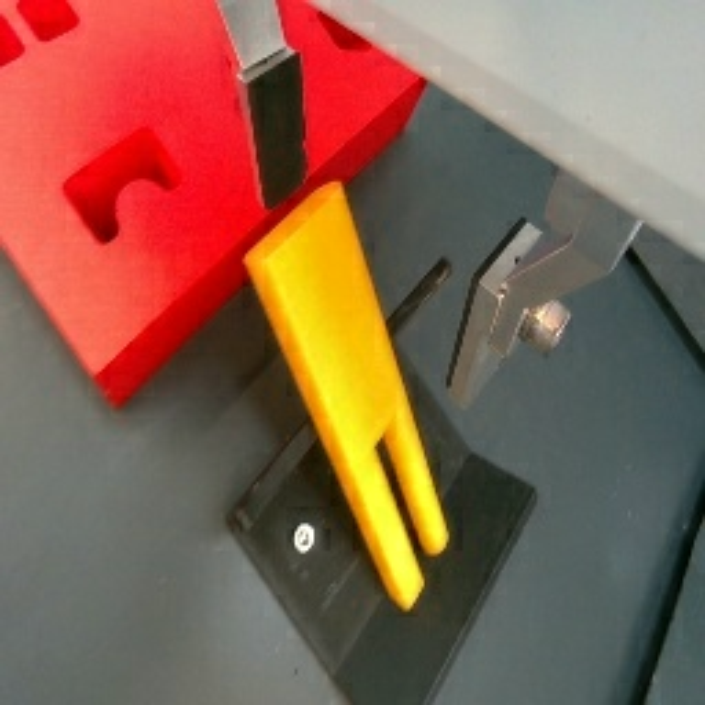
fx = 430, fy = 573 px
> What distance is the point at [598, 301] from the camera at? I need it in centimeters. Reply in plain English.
In this image, the depth of the point at [598, 301] is roughly 32.4 centimeters.
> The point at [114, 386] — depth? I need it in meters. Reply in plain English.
The z-distance from the camera to the point at [114, 386] is 0.183 meters.
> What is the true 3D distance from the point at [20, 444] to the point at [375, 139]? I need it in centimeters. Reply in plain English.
The vector from the point at [20, 444] to the point at [375, 139] has a length of 21.8 centimeters.
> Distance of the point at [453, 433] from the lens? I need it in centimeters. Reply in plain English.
The camera is separated from the point at [453, 433] by 25.2 centimeters.
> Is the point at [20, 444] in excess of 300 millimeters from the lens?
no
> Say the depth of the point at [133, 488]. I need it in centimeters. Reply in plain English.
The camera sees the point at [133, 488] at a depth of 19.9 centimeters.
